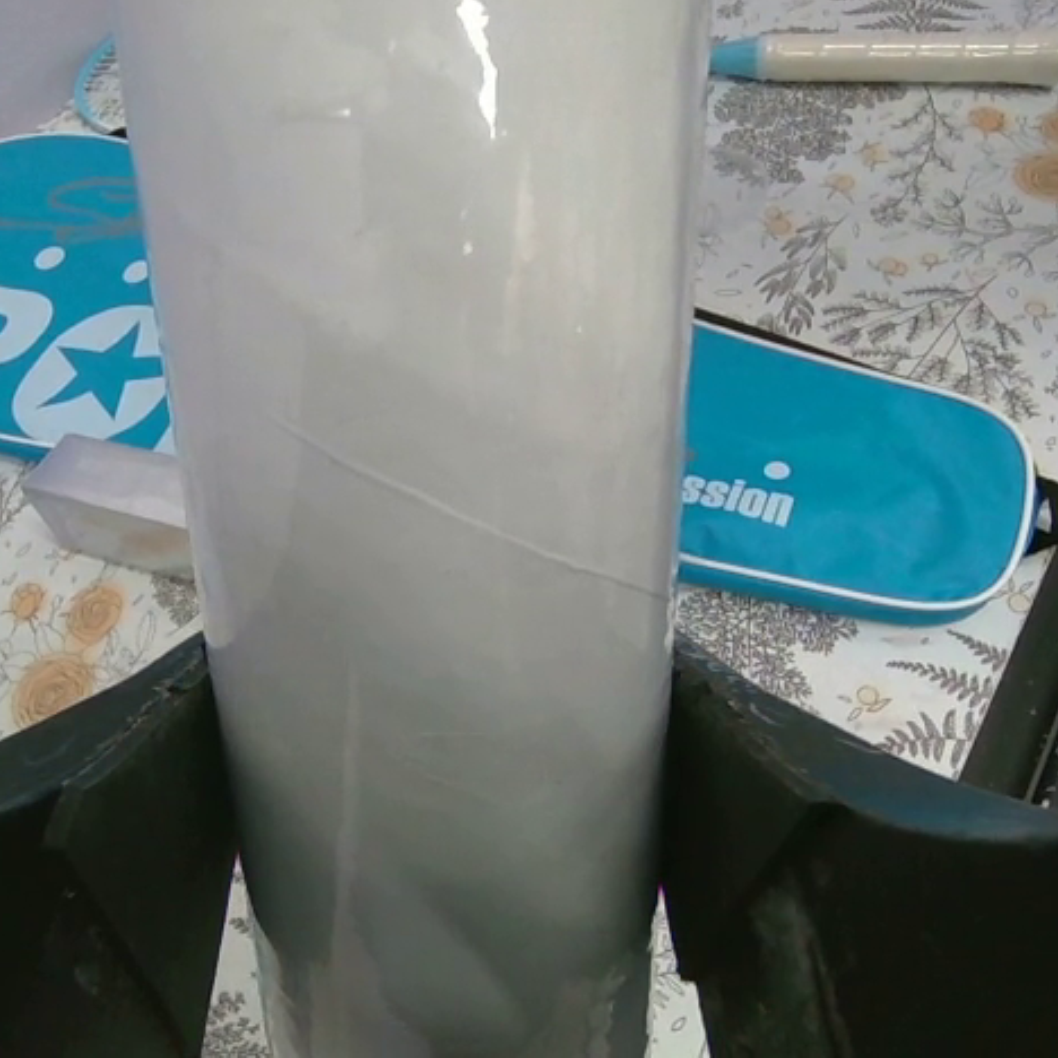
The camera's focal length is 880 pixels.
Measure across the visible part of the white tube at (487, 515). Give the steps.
Actual span ≈ 5.2 cm
Endpoints: (191, 515), (674, 515)
Span in pixels = 674 − 191 = 483 px
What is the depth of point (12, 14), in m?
0.62
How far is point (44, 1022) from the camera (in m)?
0.07
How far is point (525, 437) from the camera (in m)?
0.08
